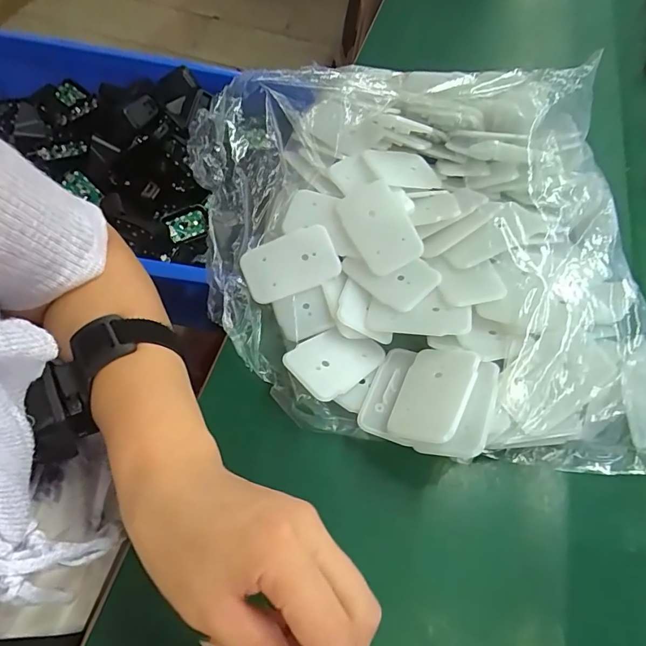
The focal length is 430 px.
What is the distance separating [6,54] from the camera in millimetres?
648

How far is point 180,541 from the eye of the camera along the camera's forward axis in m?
0.176

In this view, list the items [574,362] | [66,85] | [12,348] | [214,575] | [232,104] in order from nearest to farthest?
[214,575]
[12,348]
[574,362]
[232,104]
[66,85]

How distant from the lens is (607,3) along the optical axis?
2.241 feet

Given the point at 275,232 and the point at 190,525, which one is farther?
the point at 275,232

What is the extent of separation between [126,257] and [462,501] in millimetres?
279

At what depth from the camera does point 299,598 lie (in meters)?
0.159

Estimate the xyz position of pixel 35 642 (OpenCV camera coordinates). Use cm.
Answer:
(-15.5, 17.2, 23.1)

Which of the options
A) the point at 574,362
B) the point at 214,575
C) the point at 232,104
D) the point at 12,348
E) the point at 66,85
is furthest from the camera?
the point at 66,85

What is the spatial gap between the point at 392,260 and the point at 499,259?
2.81 inches

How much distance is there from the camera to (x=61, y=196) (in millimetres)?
260

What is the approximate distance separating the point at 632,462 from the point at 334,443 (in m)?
0.187

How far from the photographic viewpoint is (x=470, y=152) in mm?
363

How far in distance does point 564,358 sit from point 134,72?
70.1cm

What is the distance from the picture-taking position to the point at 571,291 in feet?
0.891

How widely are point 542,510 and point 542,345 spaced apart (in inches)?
3.98

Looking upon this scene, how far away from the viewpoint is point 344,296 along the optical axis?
1.019ft

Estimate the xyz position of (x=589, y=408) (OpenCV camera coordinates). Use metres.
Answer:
(0.161, 0.052, 0.259)

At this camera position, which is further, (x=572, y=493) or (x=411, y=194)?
(x=411, y=194)

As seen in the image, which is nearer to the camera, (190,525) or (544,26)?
(190,525)

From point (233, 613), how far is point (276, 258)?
0.220 meters

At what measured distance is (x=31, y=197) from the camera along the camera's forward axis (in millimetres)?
231

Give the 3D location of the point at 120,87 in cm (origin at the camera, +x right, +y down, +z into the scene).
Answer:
(-31.1, -36.1, 65.8)
